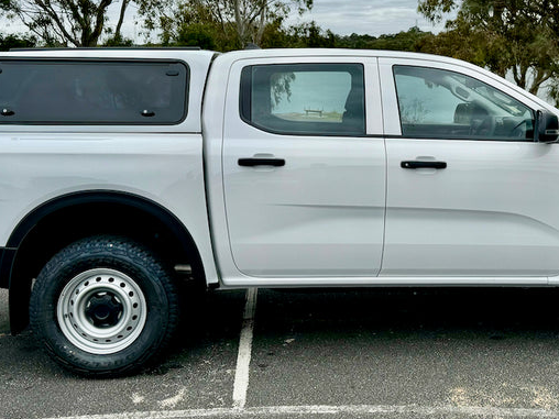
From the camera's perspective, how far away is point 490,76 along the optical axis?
13.9 ft

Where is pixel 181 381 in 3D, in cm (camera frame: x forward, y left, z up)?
(437, 56, -99)

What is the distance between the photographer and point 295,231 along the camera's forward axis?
14.0 feet

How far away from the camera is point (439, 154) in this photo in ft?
13.6

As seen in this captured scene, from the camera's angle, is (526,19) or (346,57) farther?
(526,19)

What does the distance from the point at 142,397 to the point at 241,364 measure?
649mm

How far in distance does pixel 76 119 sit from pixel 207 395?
1782 mm

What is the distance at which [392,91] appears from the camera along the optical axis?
4.27 metres

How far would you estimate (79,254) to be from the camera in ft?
14.2

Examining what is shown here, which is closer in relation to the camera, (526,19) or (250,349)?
(250,349)

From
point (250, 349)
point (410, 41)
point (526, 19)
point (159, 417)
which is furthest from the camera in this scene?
point (410, 41)

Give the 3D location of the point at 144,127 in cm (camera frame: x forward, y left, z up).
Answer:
(431, 79, 49)

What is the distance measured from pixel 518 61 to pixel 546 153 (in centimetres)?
2153

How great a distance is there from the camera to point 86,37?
19437 mm

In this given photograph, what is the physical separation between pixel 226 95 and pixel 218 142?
308mm

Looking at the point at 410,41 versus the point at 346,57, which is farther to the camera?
the point at 410,41

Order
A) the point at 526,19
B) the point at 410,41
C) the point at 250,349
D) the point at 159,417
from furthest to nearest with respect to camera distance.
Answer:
the point at 410,41 → the point at 526,19 → the point at 250,349 → the point at 159,417

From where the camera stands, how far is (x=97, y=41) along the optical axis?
19.6 metres

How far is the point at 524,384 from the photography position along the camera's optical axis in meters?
4.03

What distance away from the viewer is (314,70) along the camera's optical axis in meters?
4.37

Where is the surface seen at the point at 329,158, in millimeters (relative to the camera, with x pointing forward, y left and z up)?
(4171, -294, 298)

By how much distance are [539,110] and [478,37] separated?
21539 millimetres

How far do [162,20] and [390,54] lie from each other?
62.0 ft
